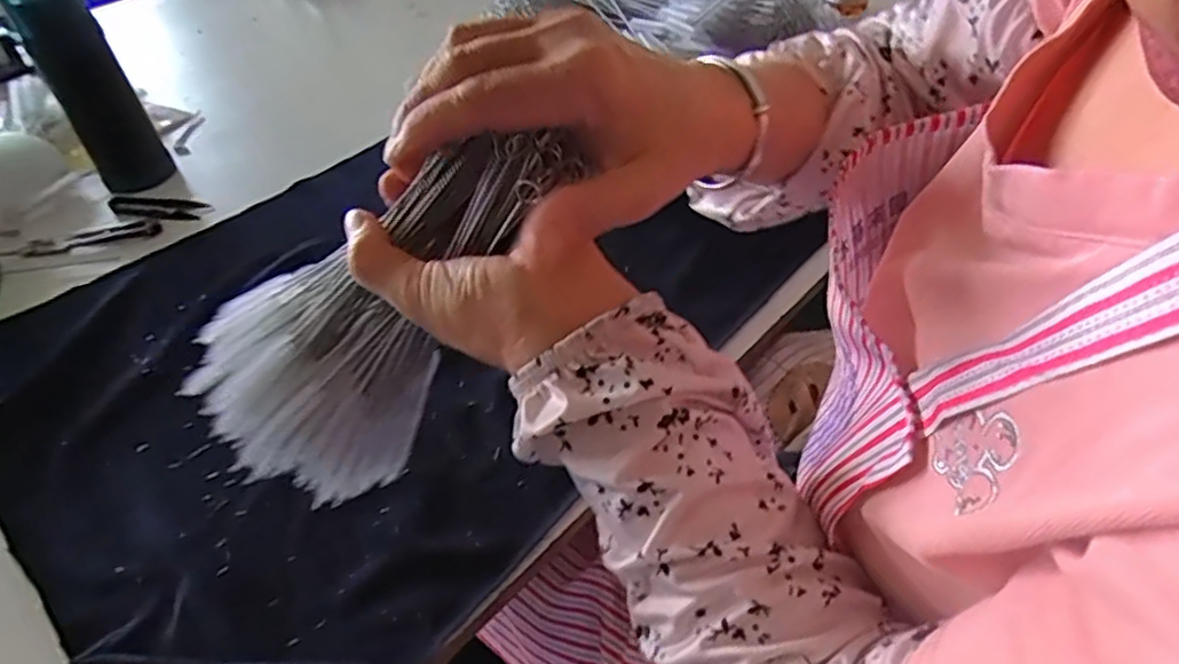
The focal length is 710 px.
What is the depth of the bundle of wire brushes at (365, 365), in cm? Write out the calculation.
Endpoints: (213, 434), (590, 167)
True size: about 21.2 cm
Size in pixels = sqrt((590 - 213)^2 + (434 - 167)^2) = 462 px
Distance from the camera = focal length * true size / size in pixels = 710 * 21.2 / 462 = 32.6 cm
